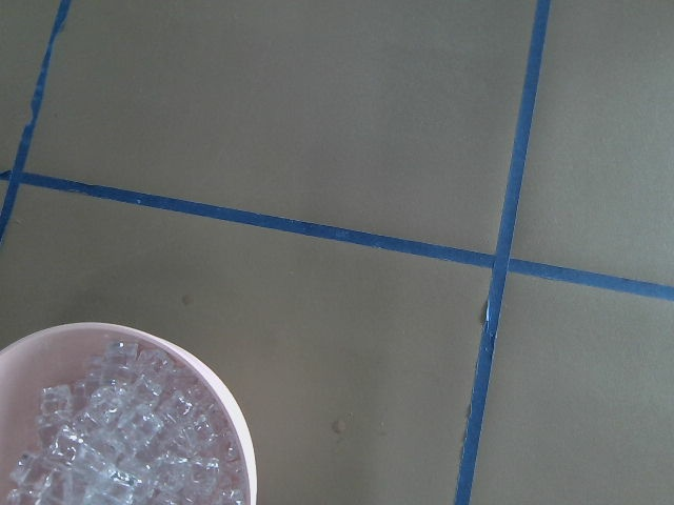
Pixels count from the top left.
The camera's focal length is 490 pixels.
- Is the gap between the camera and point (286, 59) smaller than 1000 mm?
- yes
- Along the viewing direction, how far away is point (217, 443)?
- about 328 mm
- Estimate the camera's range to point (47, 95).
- about 420 mm
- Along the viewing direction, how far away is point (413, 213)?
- about 377 mm
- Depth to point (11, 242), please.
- about 406 mm
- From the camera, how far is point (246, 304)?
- about 381 mm
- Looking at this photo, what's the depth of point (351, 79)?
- about 395 mm
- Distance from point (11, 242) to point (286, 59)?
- about 276 mm
